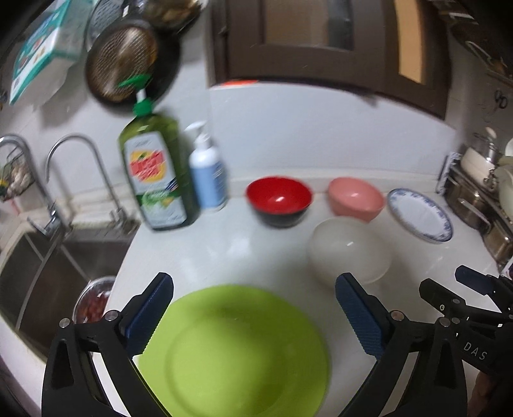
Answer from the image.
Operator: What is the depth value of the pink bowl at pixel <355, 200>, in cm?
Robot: 38.6cm
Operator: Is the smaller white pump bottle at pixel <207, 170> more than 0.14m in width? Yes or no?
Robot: no
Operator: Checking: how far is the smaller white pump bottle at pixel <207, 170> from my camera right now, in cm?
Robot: 32.6cm
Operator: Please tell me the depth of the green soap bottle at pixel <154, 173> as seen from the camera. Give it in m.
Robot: 0.271m
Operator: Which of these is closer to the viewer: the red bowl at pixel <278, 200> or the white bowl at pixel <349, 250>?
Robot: the white bowl
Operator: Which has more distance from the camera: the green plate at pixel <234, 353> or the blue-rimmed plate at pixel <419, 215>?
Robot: the blue-rimmed plate
